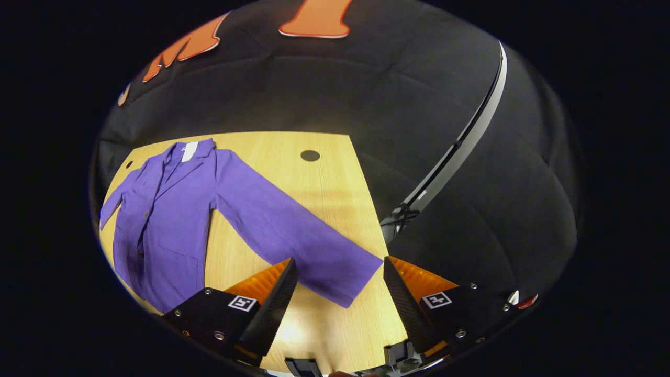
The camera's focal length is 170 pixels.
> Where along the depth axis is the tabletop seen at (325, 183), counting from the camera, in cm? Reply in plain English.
The estimated depth of the tabletop seen at (325, 183) from the camera is 40.3 cm.
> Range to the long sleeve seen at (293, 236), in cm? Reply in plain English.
The depth of the long sleeve seen at (293, 236) is 28.7 cm.
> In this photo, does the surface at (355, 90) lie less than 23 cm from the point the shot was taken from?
nope
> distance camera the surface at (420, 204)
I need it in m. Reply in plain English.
From the viewpoint of this photo, the surface at (420, 204) is 0.799 m away.
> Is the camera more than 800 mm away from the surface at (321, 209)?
nope
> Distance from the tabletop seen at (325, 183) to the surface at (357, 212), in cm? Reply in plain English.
distance from the surface at (357, 212) to the tabletop seen at (325, 183) is roughly 11.2 cm
